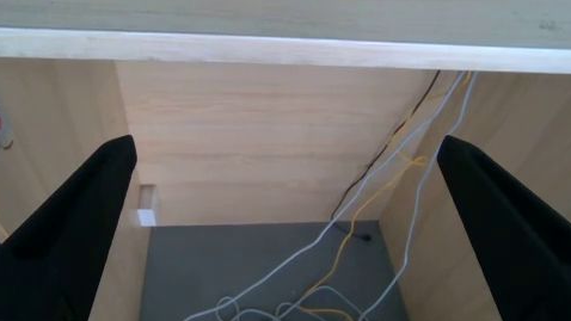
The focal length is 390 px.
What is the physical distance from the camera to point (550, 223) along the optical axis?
96mm

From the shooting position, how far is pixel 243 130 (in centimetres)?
100.2

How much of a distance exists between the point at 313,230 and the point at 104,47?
1.147 meters

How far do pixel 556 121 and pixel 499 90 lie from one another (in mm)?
146

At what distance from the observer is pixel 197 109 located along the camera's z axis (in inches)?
36.59

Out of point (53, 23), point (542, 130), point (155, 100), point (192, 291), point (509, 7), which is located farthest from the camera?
point (192, 291)

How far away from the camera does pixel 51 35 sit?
0.706ft

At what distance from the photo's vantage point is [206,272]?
1.183 m

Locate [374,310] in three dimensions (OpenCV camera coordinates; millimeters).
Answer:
(264, 445, 1178)

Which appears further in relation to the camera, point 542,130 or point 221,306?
point 221,306

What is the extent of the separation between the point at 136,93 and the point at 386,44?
0.740 metres

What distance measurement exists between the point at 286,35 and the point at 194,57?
0.056 metres

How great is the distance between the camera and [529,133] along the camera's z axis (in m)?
0.772

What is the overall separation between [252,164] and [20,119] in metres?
0.705

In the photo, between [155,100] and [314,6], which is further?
[155,100]

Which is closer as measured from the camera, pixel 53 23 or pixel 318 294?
pixel 53 23

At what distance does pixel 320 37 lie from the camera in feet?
0.792

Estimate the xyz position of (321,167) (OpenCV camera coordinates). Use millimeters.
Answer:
(107, 24, 1142)

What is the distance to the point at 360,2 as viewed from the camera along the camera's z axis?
0.942 feet

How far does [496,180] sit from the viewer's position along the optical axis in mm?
112

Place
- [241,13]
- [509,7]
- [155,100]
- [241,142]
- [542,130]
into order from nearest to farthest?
1. [241,13]
2. [509,7]
3. [542,130]
4. [155,100]
5. [241,142]

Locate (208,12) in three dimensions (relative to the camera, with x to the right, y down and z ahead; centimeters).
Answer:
(-4.8, -9.2, 24.8)

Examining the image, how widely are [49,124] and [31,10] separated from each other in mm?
314
